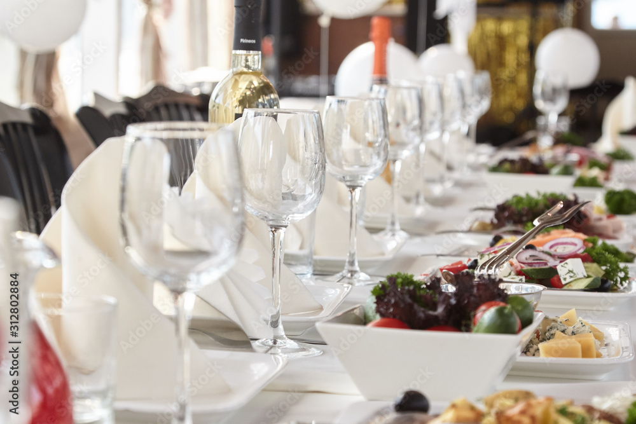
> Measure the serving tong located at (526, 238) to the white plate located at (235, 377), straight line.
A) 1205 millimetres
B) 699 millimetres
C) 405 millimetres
C
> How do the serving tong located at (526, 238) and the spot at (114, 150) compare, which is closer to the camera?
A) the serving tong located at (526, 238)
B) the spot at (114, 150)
B
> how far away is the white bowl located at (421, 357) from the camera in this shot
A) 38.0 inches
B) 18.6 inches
A
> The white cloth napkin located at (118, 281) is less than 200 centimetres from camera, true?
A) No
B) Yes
B
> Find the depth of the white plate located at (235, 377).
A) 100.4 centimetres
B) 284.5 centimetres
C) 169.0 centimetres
A
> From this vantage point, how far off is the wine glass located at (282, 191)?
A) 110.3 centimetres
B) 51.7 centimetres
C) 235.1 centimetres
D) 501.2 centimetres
A
